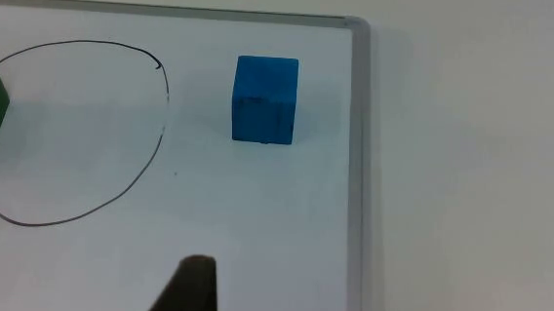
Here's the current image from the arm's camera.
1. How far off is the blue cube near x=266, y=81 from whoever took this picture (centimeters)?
46 cm
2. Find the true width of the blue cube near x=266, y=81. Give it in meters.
0.05 m
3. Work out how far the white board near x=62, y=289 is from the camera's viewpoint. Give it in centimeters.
40 cm
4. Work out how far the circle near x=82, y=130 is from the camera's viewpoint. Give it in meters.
0.50 m
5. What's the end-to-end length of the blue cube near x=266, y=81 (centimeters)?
7 cm
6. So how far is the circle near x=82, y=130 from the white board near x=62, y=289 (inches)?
6 in
